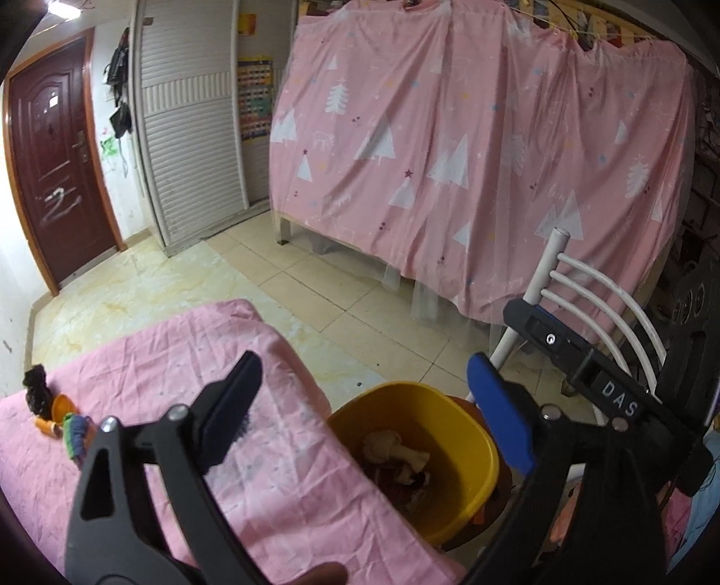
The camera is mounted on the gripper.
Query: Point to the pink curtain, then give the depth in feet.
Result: (473, 149), 3.0 ft
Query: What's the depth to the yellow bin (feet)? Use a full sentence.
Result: The distance between the lens and the yellow bin is 1.2 ft.
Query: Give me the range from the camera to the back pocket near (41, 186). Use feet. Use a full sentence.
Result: No back pocket in view, so I can't say.
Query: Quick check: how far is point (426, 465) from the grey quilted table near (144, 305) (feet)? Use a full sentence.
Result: No grey quilted table in view, so I can't say.
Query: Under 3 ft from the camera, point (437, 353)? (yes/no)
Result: no
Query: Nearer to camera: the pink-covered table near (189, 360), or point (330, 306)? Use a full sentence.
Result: Comparing how far the pink-covered table near (189, 360) and point (330, 306) are from the camera, the nearer is the pink-covered table near (189, 360).
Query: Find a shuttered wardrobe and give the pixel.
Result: (189, 134)
